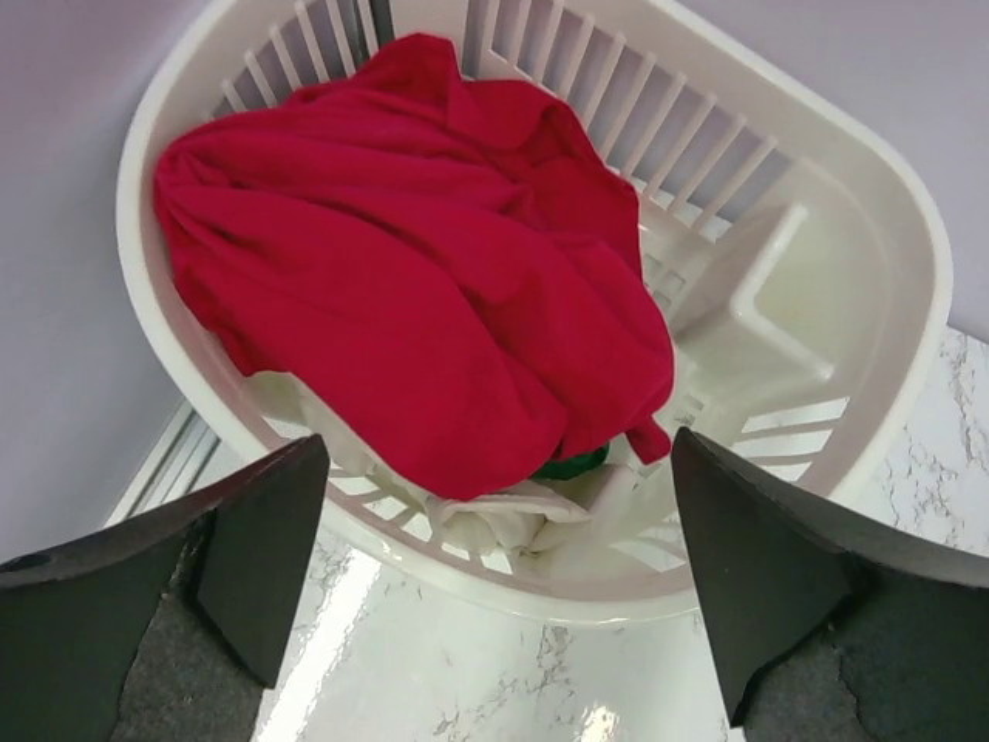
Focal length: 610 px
How much does the wrist need to advance for the fingertips to be even with the basket located at (866, 201), in centimeters? Use a full sentence. Answer: The approach-axis offset between the TCP and the basket located at (866, 201) is 21.1 cm.
do i go right to grab the basket located at (866, 201)? Answer: yes
